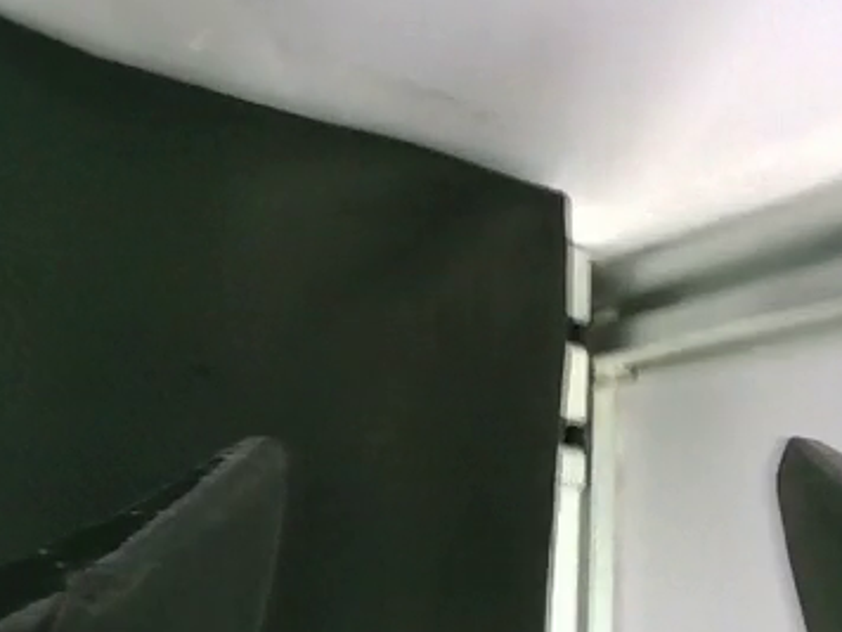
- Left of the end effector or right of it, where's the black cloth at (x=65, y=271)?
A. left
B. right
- A
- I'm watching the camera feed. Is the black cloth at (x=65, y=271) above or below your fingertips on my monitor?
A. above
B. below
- A
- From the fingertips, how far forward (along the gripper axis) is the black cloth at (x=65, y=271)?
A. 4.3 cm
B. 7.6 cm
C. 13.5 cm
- A
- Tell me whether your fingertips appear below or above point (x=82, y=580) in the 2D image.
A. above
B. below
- A
